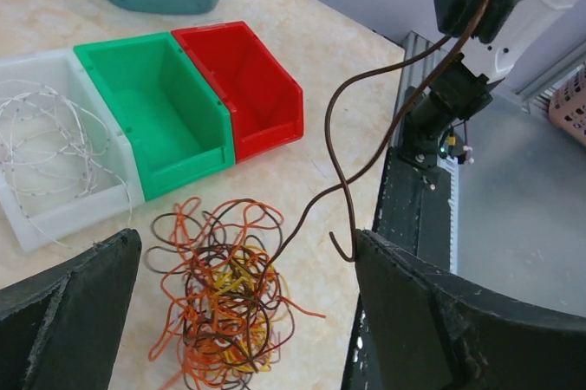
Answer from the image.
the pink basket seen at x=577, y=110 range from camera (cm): 78.2
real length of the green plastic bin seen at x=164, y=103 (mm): 183
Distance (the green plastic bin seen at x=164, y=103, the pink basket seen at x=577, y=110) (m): 0.860
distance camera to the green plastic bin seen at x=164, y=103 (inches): 19.9
